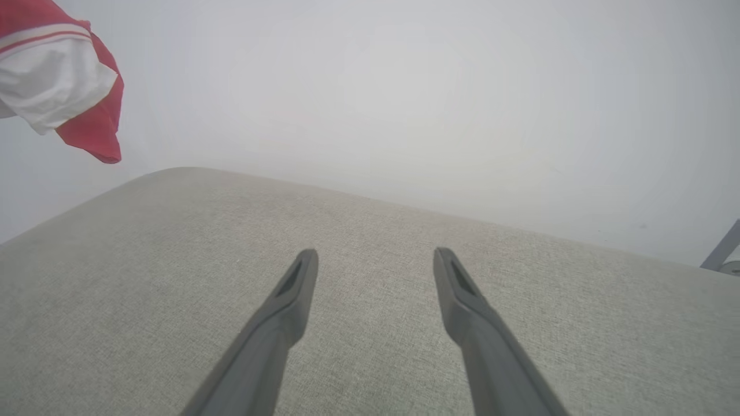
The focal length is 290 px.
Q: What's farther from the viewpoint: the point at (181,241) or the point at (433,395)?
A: point at (181,241)
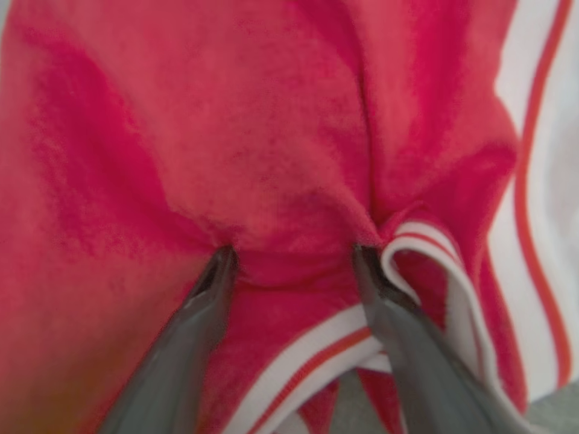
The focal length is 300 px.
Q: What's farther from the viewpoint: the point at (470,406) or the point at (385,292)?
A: point at (385,292)
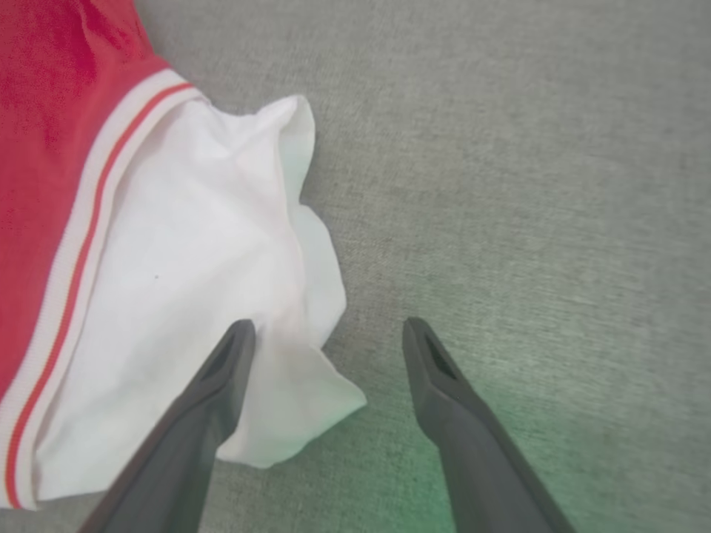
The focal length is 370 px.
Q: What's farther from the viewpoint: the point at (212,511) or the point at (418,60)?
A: point at (418,60)
